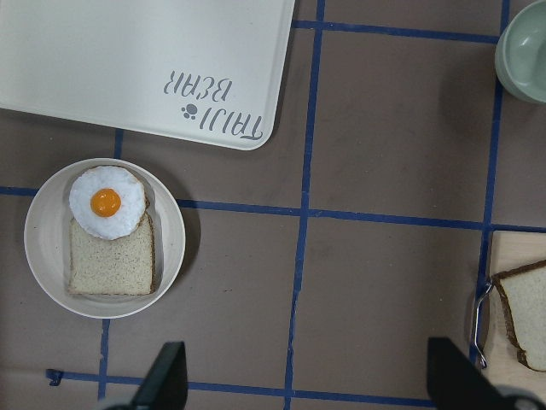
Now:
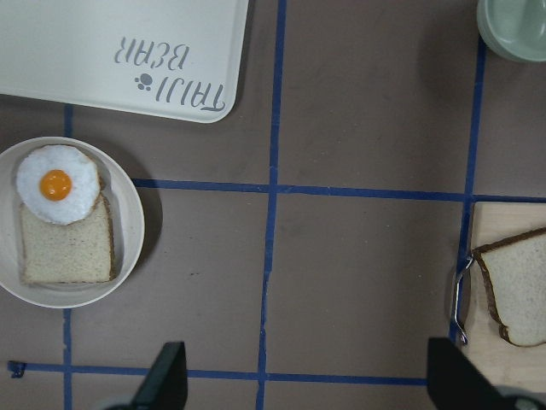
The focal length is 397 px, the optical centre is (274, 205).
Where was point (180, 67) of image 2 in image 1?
[223, 99]
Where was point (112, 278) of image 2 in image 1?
[152, 291]
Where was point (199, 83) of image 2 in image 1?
[239, 114]
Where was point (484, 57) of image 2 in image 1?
[500, 98]
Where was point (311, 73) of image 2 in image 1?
[342, 107]
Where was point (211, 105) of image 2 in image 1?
[249, 134]
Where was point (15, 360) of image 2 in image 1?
[54, 369]
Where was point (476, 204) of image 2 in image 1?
[494, 233]
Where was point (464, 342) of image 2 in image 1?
[484, 366]
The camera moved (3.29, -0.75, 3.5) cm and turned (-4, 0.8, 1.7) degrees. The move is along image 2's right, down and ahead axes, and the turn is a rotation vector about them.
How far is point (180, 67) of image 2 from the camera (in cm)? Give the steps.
Match in image 1: (223, 99)
Lens distortion: small
Without the rotation = (223, 99) rotated by (4, -0.8, -1.7) degrees = (213, 70)
Parallax in x = 213 - 180 = 33 px
Pixels from centre = 213 - 274 = -61 px
Depth = (focal length * move right - pixels from centre * move ahead) / parallax = (397 * 3.29 - (-61) * 3.5) / 33 = (1306.13 - (-213.5)) / 33 = 1519.63 / 33 = 46.0 cm
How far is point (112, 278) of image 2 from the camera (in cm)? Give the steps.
Match in image 1: (152, 291)
Lens distortion: small
Without the rotation = (152, 291) rotated by (4, -0.8, -1.7) degrees = (150, 266)
Parallax in x = 150 - 112 = 38 px
Pixels from centre = 150 - 274 = -124 px
Depth = (focal length * move right - pixels from centre * move ahead) / parallax = (397 * 3.29 - (-124) * 3.5) / 38 = (1306.13 - (-434)) / 38 = 1740.13 / 38 = 45.8 cm
